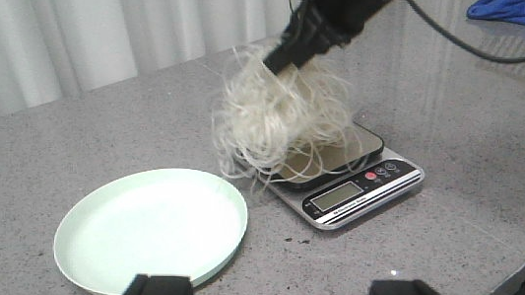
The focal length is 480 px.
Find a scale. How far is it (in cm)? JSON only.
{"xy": [372, 175], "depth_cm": 51.5}
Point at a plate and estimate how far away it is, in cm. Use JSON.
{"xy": [170, 221], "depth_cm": 49.5}
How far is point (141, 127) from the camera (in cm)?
67.0
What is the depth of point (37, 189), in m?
0.56
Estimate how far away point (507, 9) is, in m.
0.95
